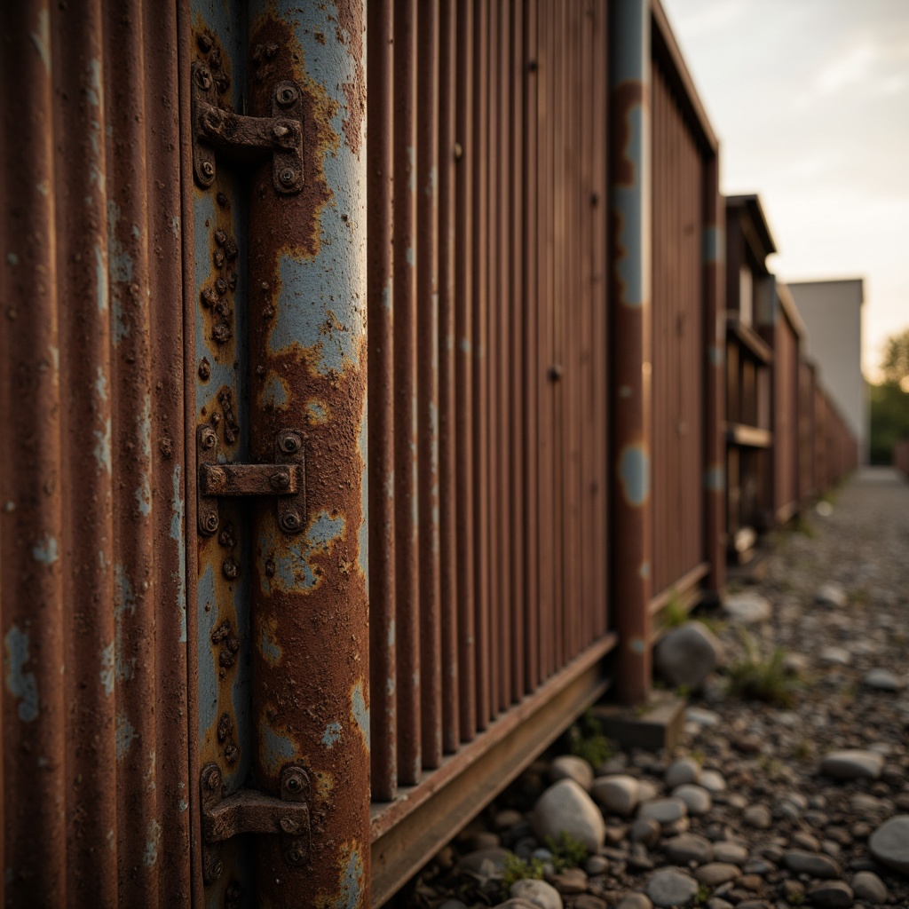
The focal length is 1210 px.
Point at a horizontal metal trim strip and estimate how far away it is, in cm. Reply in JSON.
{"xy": [478, 770], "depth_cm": 237.8}
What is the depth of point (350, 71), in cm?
193.1
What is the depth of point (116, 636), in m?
1.791
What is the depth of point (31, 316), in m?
1.715
